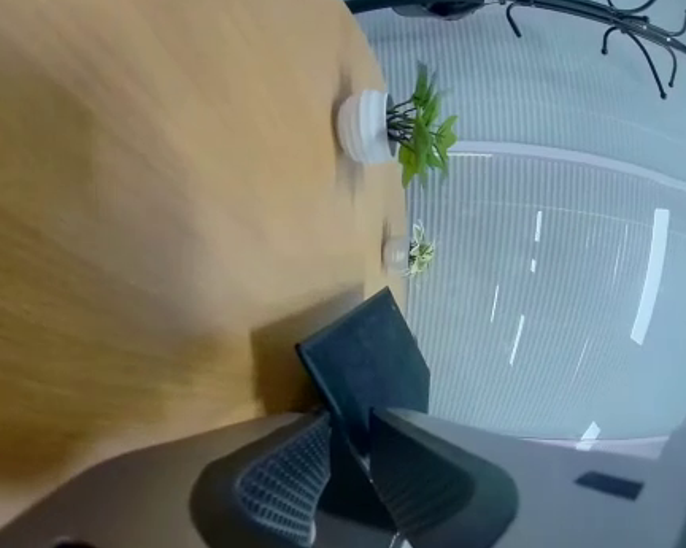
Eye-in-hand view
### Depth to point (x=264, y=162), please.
11.1 cm

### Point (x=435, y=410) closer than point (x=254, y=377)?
nope

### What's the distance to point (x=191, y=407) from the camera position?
7.6 cm

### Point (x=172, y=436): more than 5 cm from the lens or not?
yep

